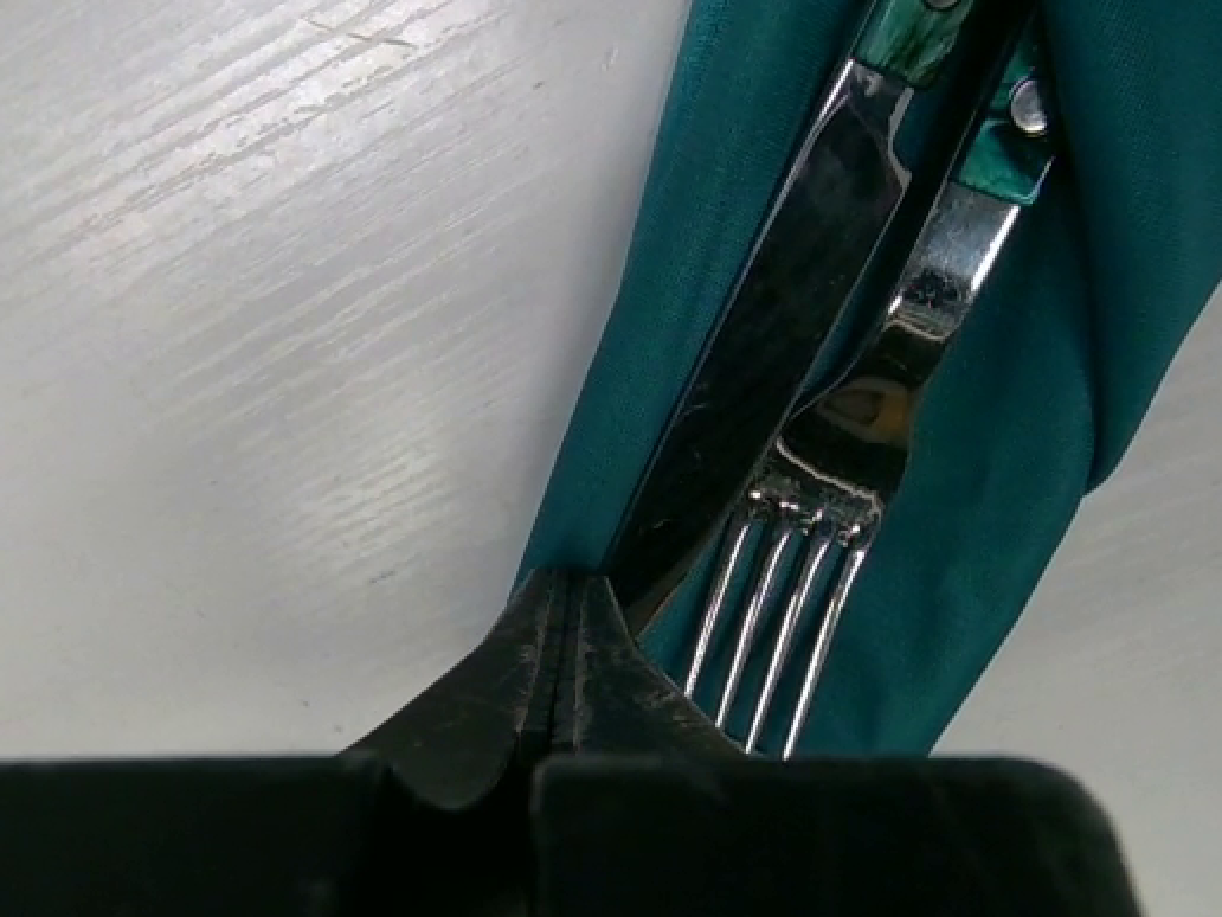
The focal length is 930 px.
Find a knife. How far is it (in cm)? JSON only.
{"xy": [846, 188], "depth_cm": 12.4}
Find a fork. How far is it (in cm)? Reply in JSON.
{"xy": [825, 484], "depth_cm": 14.6}
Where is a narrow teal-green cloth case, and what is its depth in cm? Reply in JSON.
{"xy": [1199, 22], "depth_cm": 11.1}
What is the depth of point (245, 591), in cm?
16.7
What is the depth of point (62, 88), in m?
0.127
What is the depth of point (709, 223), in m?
0.127
